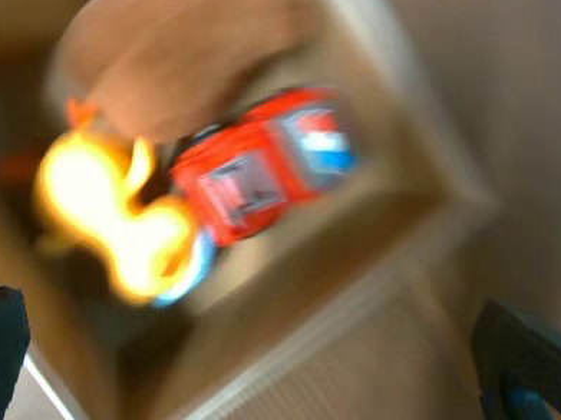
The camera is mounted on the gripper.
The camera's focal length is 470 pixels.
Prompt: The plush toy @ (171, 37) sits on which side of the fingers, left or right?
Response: Left.

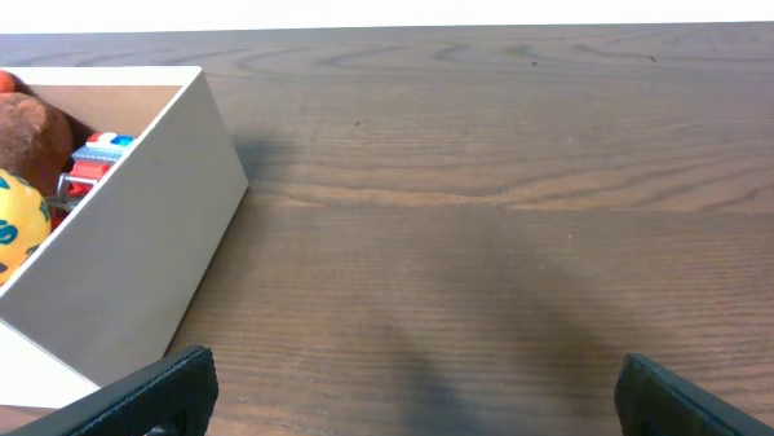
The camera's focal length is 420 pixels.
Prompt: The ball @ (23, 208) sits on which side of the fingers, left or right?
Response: Left.

